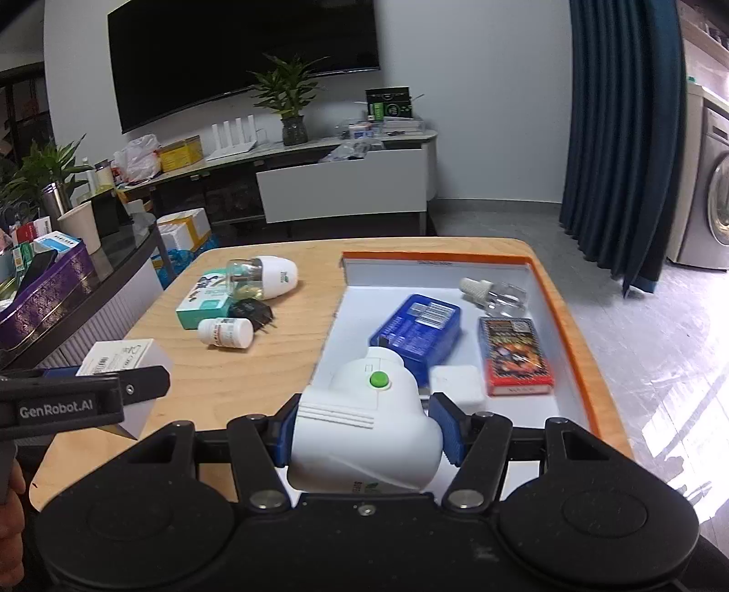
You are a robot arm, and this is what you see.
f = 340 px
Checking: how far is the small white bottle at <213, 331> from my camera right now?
33.6 cm

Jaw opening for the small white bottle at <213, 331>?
3.1 cm

